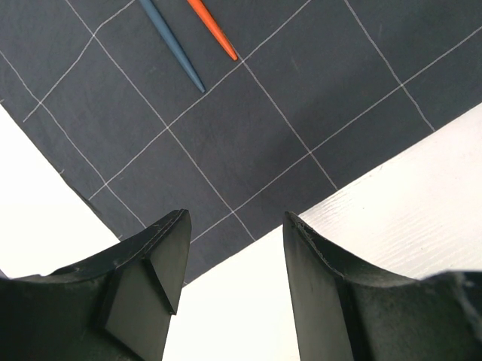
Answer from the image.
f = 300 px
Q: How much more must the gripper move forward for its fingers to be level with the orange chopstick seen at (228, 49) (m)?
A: 0.155 m
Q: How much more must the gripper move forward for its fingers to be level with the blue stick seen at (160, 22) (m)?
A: 0.173 m
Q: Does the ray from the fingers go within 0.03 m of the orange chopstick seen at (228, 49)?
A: Yes
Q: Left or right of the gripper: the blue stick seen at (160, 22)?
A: Left
